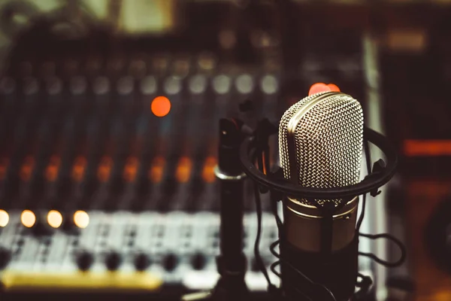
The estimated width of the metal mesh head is 0.054m.
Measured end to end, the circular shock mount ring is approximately 0.093m.
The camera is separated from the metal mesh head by 0.498m.
